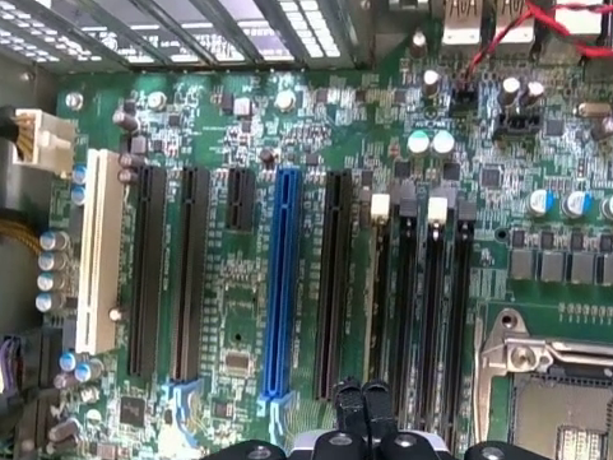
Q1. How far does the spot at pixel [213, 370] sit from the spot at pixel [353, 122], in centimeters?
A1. 11.9 centimeters

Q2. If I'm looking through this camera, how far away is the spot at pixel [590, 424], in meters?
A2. 0.174 meters

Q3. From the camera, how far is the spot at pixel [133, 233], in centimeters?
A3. 22.3 centimeters

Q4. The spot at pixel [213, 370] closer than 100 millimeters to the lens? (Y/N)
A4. N

